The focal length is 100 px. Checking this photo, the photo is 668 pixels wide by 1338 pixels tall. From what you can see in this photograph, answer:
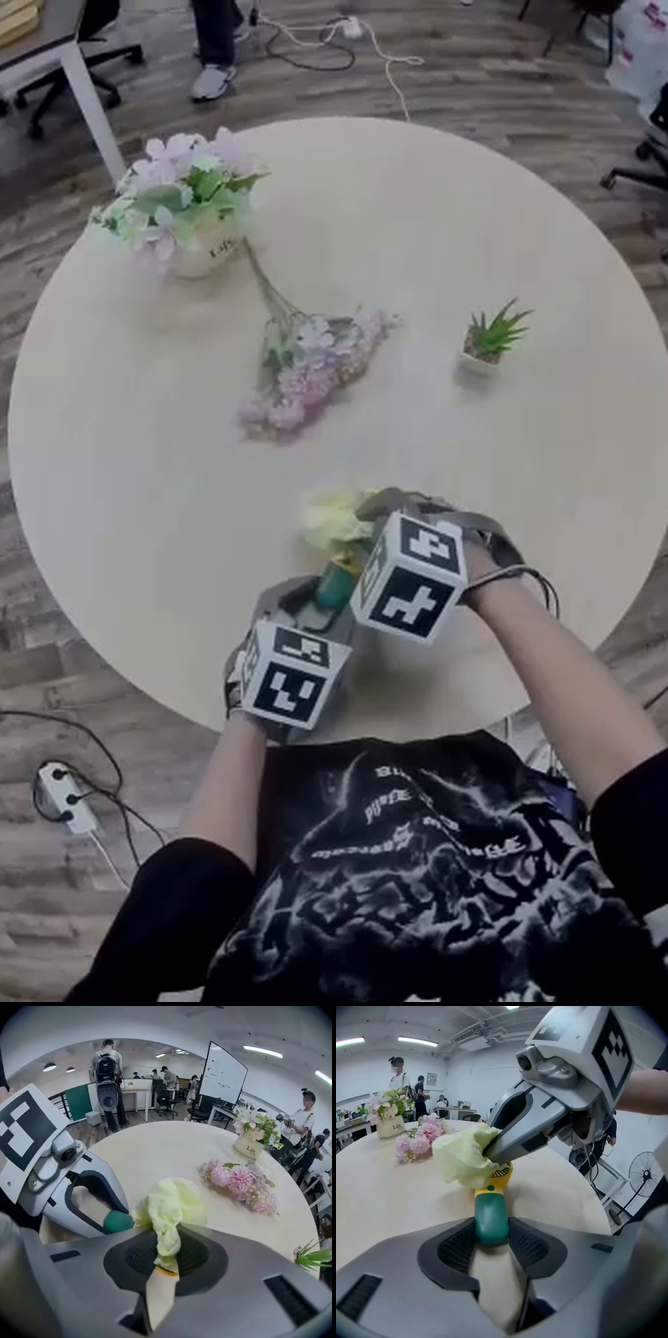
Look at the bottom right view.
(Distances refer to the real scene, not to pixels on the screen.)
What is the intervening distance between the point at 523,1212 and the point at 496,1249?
67 millimetres

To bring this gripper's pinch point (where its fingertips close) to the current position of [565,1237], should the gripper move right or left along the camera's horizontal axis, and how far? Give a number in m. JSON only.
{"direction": "right", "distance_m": 0.049}

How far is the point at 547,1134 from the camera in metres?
0.08

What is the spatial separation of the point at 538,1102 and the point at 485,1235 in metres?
0.13

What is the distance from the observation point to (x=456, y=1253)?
0.06 meters

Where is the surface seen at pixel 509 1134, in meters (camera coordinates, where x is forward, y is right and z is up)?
(0.091, 0.008, 0.036)

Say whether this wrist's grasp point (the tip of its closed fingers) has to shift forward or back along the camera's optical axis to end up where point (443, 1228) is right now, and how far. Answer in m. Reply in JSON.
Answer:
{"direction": "back", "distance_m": 0.047}

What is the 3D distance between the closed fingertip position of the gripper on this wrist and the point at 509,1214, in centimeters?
2.7

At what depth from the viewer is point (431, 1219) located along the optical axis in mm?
95

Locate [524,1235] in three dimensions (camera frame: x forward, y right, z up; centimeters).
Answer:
(7.2, 1.9, -5.1)

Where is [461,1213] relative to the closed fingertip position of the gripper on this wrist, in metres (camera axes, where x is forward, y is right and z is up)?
(0.004, -0.045, -0.002)

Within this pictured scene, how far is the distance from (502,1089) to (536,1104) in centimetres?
326.2

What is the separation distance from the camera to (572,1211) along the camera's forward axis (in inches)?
6.54

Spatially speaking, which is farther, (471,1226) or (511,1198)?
(511,1198)

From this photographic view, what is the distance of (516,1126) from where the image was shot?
88 millimetres

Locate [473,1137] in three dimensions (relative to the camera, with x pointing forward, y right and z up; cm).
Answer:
(8.6, -2.6, 3.2)

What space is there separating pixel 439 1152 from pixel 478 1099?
12.273 ft

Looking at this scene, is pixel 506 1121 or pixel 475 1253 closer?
pixel 475 1253

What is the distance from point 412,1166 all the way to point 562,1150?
2.61 m

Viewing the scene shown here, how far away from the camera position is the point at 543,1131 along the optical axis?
78mm

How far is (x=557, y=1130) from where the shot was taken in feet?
0.27

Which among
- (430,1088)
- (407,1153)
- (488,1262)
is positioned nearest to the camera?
(488,1262)

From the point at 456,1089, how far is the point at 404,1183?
482.2 cm

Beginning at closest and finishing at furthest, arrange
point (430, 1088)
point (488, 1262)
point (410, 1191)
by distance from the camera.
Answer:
1. point (488, 1262)
2. point (410, 1191)
3. point (430, 1088)

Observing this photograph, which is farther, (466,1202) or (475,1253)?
(466,1202)

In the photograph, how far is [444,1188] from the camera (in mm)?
139

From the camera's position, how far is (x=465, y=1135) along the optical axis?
88 mm
